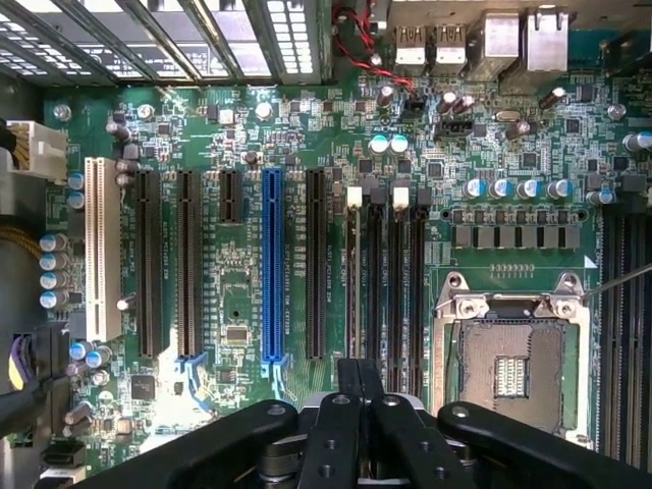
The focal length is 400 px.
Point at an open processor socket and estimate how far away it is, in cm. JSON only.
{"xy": [509, 370], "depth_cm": 19.4}
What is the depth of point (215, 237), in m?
0.198
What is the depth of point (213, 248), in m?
0.198
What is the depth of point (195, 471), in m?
0.079
